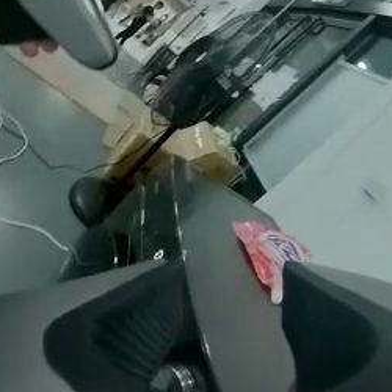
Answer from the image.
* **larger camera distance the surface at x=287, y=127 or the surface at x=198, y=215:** the surface at x=287, y=127
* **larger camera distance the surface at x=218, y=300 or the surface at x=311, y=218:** the surface at x=311, y=218
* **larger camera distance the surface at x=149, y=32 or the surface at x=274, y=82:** the surface at x=149, y=32
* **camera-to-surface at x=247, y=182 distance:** 1.9 m
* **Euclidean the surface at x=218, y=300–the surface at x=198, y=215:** 0.2 m
